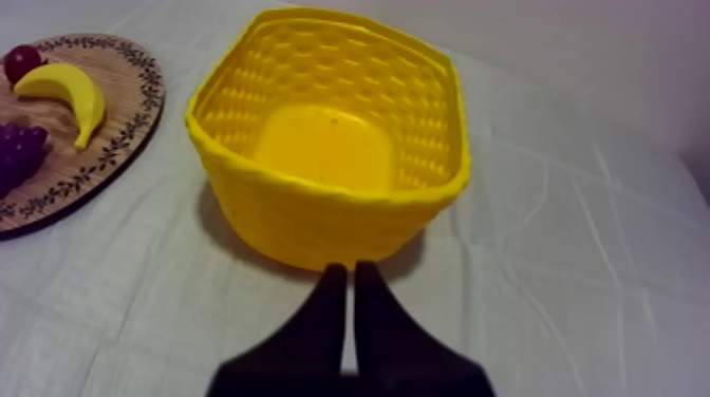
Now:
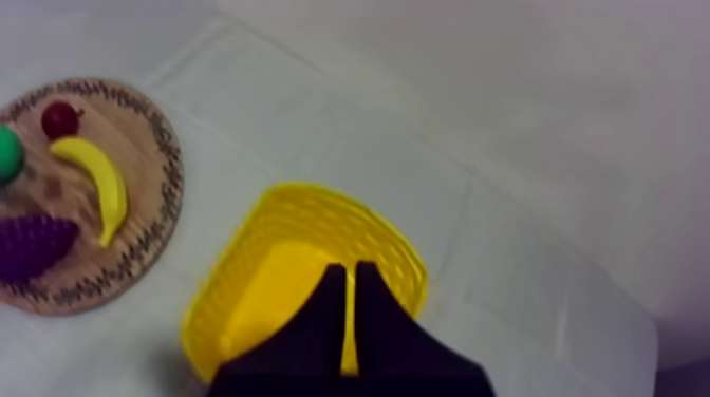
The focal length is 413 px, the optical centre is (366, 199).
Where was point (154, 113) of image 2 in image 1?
[123, 43]
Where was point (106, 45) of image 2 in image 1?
[62, 20]
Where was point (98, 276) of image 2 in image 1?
[76, 175]
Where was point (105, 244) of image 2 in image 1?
[82, 144]
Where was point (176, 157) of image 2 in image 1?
[153, 65]
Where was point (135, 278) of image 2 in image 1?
[121, 164]
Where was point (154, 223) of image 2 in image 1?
[137, 115]
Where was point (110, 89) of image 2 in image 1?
[73, 39]
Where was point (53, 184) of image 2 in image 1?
[20, 119]
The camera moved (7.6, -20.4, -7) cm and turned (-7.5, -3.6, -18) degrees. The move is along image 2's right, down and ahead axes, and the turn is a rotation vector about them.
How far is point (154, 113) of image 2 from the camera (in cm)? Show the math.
Same point in image 1: (123, 43)
Lens distortion: too large to triangulate
Estimated depth ≈ 44.7 cm
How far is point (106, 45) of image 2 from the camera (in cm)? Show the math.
Same point in image 1: (62, 20)
Lens distortion: too large to triangulate
Estimated depth ≈ 47.2 cm
